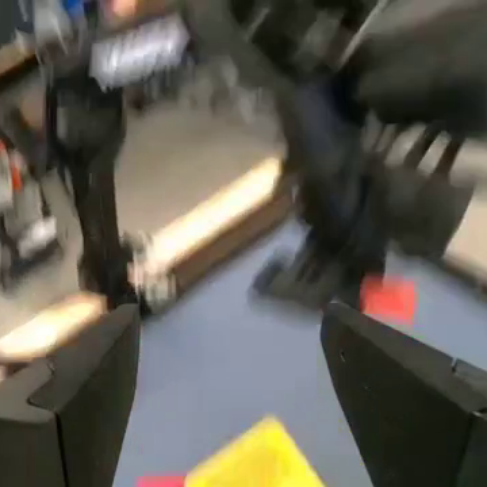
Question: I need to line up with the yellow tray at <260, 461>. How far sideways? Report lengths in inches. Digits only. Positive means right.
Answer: +2.5

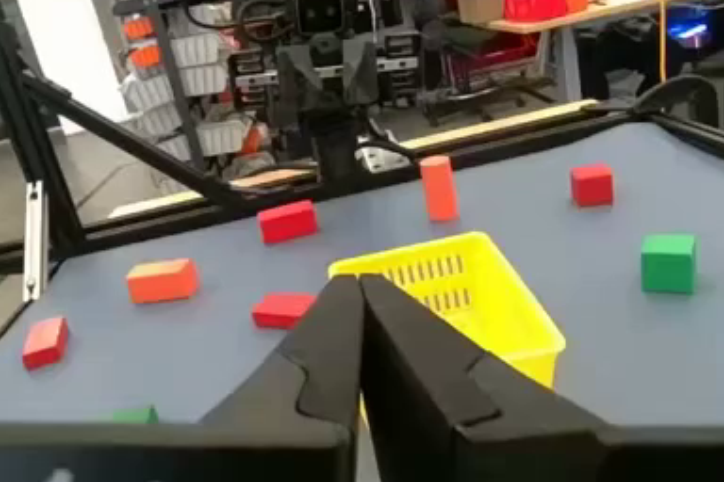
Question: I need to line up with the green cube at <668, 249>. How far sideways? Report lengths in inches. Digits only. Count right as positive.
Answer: +9.3

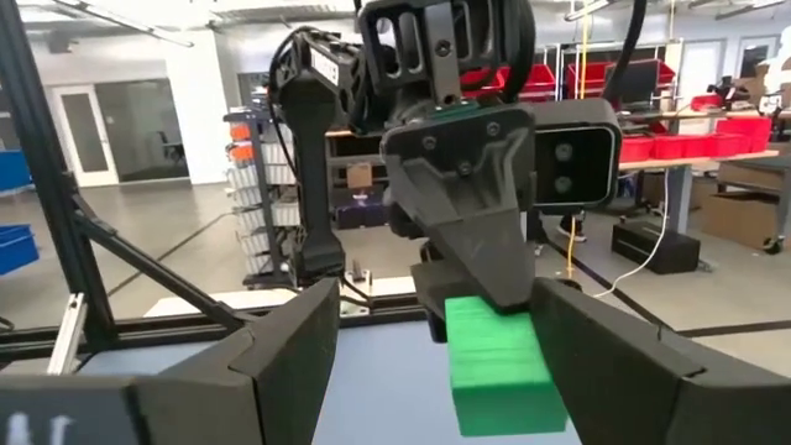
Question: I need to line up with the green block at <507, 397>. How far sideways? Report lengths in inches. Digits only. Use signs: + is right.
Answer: +0.7

